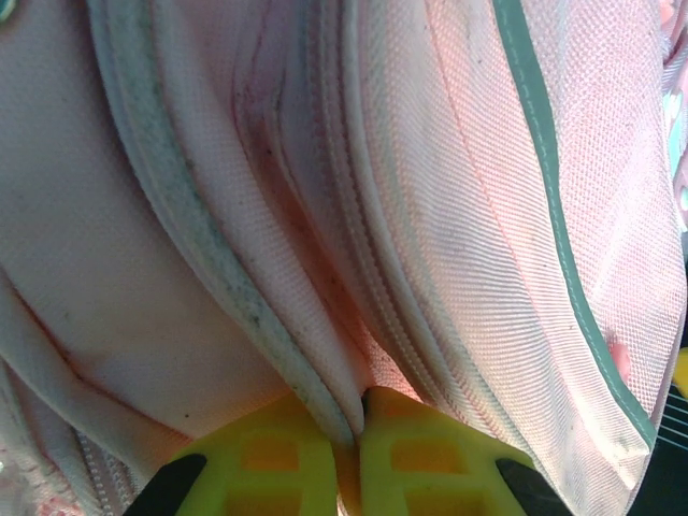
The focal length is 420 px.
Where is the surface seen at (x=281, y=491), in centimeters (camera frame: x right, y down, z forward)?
(-0.9, 3.2, 5.7)

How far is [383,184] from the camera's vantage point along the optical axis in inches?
2.88

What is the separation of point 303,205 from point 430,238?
0.03m

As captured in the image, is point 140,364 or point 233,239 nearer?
point 233,239

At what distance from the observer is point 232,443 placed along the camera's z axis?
6.7cm

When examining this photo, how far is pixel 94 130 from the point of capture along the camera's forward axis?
6.8 centimetres

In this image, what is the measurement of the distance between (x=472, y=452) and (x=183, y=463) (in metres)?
0.04

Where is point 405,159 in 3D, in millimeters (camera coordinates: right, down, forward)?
(11, -17, 74)

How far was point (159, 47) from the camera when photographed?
0.200 ft

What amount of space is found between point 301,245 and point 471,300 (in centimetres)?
3.9

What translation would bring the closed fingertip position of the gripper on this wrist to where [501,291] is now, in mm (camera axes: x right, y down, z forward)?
(35, -26, 3)

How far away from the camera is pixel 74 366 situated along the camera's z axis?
0.08 m

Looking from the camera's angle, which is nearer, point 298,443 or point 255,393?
point 298,443

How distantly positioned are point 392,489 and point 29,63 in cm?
8.2

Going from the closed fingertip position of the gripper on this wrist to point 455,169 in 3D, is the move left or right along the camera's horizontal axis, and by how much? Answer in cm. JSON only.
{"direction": "right", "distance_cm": 2.1}

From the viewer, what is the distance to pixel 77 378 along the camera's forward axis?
0.277ft

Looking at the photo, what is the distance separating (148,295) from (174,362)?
0.02 m

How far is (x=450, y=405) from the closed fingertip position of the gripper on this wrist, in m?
0.02

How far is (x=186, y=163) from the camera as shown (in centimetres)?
6.4

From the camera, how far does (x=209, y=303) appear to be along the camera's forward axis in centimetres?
8.3

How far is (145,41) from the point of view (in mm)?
60

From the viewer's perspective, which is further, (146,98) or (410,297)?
(410,297)

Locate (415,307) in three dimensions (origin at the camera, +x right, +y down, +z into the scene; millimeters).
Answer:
(14, 10, 84)

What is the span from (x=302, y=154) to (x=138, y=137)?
1.03 inches
